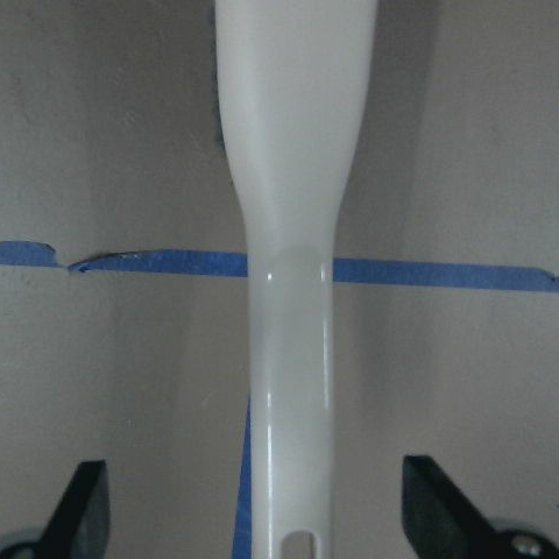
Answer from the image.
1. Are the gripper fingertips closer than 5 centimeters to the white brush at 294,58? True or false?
false
